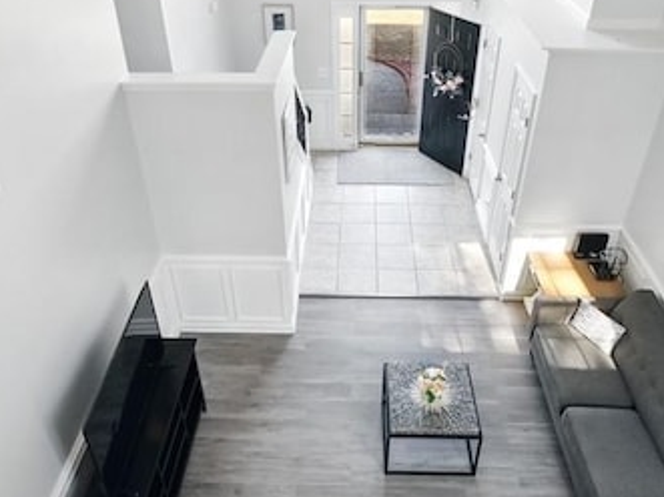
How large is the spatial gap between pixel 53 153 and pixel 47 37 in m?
0.63

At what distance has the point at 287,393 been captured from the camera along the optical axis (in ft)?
16.3

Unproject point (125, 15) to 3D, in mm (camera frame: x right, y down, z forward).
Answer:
(-1713, -1953, 4689)

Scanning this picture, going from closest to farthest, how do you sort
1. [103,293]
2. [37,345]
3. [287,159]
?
[37,345]
[103,293]
[287,159]

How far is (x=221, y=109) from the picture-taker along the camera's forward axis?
423cm

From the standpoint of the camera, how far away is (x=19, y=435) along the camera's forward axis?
307 centimetres

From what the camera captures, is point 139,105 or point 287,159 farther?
point 287,159

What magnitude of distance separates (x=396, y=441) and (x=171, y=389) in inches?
68.3

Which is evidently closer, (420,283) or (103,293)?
(103,293)

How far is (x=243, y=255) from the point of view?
5085 millimetres

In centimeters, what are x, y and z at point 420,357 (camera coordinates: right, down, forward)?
(79, 94, 521)

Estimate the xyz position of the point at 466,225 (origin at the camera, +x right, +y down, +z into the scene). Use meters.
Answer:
(1.62, -0.30, 6.90)

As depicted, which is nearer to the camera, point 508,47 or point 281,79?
point 281,79

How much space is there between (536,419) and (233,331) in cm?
273

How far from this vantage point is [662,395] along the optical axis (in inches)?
158

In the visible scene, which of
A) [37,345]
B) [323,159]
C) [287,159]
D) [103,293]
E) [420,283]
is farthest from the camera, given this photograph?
[323,159]

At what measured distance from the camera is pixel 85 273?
3.71 m

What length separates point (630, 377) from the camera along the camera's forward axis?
14.2 ft

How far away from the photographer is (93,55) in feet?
12.0

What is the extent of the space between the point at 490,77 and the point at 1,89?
5058mm

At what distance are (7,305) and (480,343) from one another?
12.7ft

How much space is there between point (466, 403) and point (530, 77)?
2.77 meters

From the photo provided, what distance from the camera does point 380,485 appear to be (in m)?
4.32
